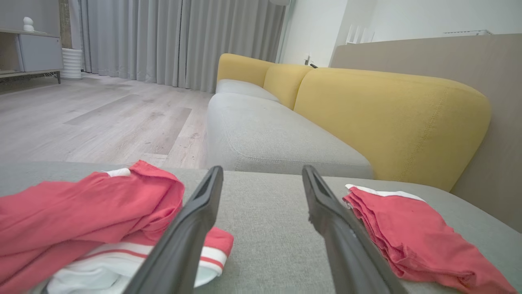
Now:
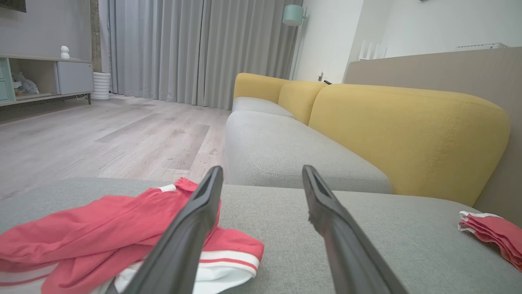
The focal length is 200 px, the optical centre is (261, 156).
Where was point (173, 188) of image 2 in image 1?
[125, 173]
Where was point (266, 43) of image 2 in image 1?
[252, 23]
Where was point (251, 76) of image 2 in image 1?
[235, 58]
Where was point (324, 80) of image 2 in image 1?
[310, 63]
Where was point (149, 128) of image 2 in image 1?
[125, 110]
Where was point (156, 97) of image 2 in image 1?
[134, 77]
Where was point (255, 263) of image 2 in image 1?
[221, 260]
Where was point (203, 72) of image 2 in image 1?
[184, 51]
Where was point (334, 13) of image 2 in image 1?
out of view
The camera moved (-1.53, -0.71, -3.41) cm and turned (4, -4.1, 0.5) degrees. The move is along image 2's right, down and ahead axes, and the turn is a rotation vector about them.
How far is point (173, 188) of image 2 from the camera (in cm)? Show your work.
Match in image 1: (125, 173)
Lens distortion: small
With the camera's turn undone = (125, 173) rotated by (-4, 4.1, -0.5) degrees = (144, 187)
Parallax in x = 144 - 173 = -29 px
Pixels from centre = 144 - 261 = -117 px
Depth = (focal length · move right - pixels from centre · move ahead) / parallax = (200 · (-1.53) - (-117) · (-3.41)) / (-29) = (-306 - 398.97) / (-29) = -704.97 / (-29) = 24.3 cm
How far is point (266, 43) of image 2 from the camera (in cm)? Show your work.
Match in image 1: (252, 23)
Lens distortion: small
With the camera's turn undone = (252, 23) rotated by (-4, 4.1, -0.5) degrees = (265, 42)
Parallax in x = 265 - 266 = -1 px, too small to triangulate
Depth ≈ 331.4 cm
